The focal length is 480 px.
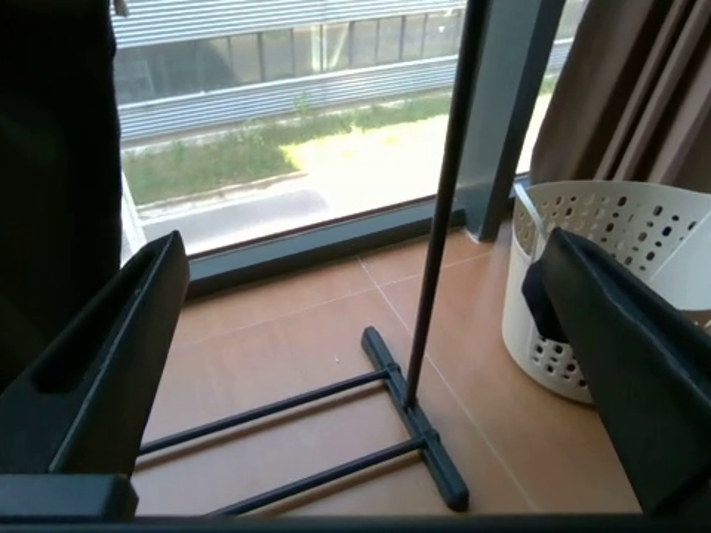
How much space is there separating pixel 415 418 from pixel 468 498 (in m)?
0.162

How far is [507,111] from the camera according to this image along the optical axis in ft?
3.747

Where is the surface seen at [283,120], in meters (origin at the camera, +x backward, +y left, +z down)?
(-1.076, 0.161, -0.328)

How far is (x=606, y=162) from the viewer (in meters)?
1.212

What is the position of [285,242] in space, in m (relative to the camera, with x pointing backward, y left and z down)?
(-1.238, 0.181, -0.064)

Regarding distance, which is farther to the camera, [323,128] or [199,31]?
[323,128]

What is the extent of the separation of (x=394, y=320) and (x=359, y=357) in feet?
0.461

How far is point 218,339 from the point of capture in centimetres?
106.6

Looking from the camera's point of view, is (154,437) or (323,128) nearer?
(154,437)

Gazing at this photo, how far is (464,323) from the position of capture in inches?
44.77

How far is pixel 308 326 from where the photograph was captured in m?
1.106

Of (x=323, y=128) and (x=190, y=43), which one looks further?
(x=323, y=128)

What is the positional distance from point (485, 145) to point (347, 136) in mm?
354

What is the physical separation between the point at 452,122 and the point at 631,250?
0.751m

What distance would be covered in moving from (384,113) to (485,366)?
0.633 m

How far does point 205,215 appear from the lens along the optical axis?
1.133 metres

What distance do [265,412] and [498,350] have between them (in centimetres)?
52.3

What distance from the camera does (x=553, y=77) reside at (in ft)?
4.144

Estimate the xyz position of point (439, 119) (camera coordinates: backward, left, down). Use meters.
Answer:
(-1.254, -0.215, -0.381)

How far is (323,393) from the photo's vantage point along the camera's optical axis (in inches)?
37.15

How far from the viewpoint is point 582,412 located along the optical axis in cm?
97.5
